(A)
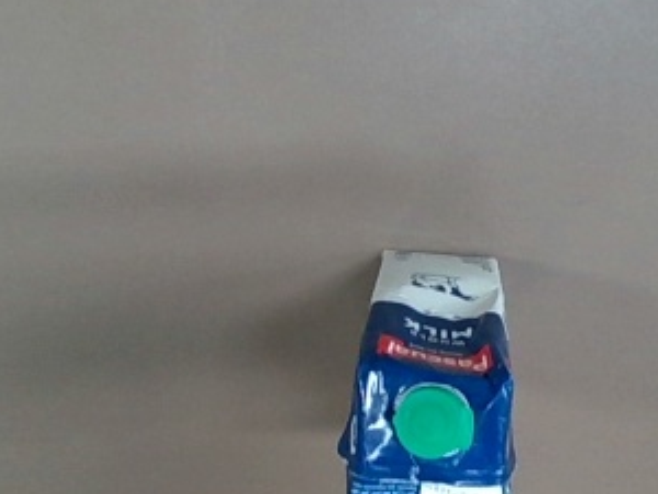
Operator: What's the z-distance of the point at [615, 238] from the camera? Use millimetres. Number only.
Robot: 538
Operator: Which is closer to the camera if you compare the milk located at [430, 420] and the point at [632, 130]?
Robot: milk located at [430, 420]
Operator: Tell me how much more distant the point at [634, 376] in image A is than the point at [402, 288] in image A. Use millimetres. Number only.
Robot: 84
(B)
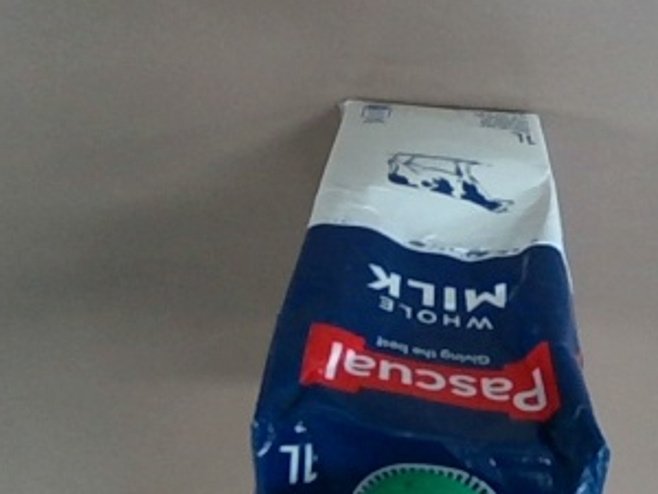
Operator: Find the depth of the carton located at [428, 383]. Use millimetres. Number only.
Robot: 173
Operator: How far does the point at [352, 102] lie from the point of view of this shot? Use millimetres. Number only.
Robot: 326
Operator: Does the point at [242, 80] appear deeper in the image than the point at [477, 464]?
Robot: Yes.
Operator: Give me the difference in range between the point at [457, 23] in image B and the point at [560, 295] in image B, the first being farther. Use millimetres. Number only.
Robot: 105
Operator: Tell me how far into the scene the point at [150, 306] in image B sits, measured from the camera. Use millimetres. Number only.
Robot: 373
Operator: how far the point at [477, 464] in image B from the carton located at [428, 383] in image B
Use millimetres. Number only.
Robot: 24
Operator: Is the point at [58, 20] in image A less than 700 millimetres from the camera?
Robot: Yes.
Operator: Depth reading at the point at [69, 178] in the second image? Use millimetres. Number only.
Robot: 352
